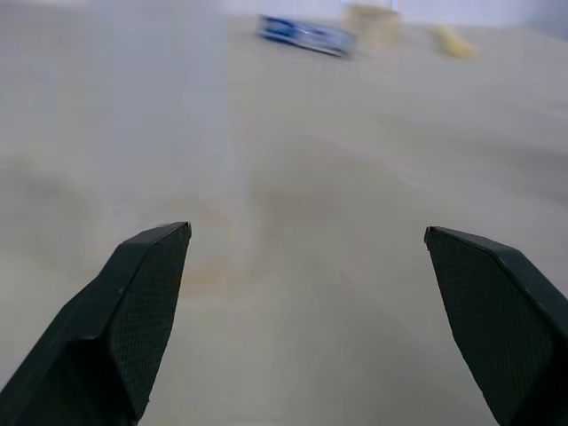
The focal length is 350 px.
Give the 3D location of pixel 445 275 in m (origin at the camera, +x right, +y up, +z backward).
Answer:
(0.043, -0.016, -0.091)

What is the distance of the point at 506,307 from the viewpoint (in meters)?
0.07

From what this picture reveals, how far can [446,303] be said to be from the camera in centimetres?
9.0

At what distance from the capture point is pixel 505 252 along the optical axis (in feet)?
0.24

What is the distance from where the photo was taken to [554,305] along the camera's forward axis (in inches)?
2.37

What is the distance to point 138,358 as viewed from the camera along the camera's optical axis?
66 millimetres

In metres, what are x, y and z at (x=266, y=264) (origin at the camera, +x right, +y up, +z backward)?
(-0.008, -0.025, -0.178)

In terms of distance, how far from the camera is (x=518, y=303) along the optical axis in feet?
0.21

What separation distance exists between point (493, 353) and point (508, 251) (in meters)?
0.02

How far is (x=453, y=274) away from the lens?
0.09 m

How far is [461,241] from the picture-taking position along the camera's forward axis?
0.08m

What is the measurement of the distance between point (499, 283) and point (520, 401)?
0.02m

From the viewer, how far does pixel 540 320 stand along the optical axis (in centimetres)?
5.9

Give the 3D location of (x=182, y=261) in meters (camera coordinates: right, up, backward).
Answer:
(-0.028, -0.013, -0.096)
